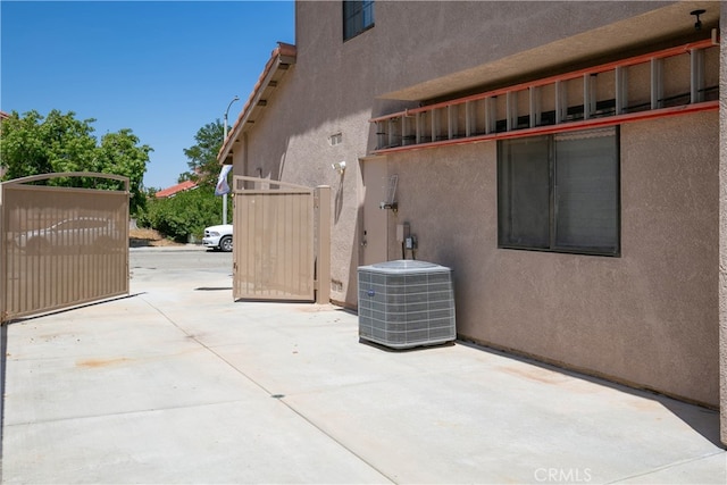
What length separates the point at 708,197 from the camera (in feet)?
18.5

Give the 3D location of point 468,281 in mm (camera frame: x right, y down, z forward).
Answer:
(1320, 485, 8594)

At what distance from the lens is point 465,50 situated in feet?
24.5

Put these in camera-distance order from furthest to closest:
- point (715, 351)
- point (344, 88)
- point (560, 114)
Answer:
1. point (344, 88)
2. point (560, 114)
3. point (715, 351)

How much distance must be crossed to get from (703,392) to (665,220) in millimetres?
1484

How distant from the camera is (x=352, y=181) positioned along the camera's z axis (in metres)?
11.7

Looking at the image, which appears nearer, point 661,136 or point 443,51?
point 661,136

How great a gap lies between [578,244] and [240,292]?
23.9 feet

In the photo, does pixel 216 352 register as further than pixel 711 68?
Yes

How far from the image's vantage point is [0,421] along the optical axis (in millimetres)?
5449

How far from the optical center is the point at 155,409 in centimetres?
580

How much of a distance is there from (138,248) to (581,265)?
30.3 m

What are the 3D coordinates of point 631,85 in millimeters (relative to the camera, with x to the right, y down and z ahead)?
(2511, -1471, 6418)

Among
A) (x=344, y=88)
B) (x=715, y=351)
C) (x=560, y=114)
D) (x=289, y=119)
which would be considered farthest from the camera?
(x=289, y=119)

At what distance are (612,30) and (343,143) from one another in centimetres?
654

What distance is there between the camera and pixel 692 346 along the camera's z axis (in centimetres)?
577

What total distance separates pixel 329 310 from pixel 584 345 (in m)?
5.58

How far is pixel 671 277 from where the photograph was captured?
596 centimetres

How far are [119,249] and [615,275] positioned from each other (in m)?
9.27

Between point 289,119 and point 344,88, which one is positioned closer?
point 344,88

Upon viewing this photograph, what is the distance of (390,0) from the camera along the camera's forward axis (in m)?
9.12

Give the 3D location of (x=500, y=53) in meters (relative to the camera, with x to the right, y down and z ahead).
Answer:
(1.38, -1.91, 6.92)

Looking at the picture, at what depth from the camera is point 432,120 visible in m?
9.07
